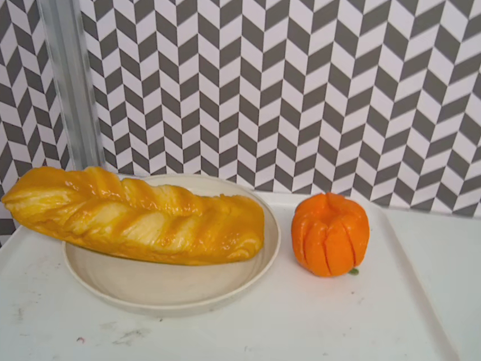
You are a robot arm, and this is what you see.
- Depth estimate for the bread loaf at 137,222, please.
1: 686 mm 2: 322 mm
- 2
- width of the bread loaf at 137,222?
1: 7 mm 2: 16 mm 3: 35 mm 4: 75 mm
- 4
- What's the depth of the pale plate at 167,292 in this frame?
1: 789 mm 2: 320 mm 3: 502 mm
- 2
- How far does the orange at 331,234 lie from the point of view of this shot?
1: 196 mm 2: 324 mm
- 2
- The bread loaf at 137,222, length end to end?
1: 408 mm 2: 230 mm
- 2
